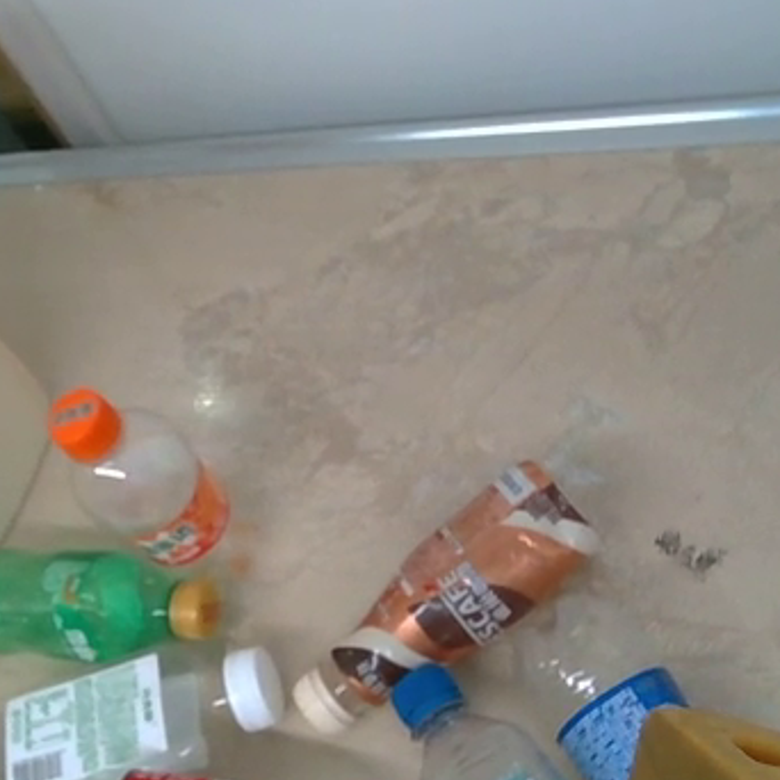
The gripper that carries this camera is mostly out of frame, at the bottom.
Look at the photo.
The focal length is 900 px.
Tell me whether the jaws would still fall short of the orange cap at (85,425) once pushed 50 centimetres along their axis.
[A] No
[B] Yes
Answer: [A]
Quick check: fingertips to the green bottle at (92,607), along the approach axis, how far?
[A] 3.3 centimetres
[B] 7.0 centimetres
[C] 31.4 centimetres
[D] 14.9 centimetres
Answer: [C]
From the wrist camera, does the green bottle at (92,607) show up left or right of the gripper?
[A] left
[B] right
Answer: [A]
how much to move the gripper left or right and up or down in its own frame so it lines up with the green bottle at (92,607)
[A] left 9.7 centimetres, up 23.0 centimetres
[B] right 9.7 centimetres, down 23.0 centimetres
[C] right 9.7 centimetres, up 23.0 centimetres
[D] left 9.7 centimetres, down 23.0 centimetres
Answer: [D]
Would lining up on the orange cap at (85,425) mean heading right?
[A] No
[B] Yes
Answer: [A]
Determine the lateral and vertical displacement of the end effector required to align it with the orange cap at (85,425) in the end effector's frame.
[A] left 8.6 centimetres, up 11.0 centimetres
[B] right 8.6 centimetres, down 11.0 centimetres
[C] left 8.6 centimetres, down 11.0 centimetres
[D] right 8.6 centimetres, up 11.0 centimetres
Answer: [C]
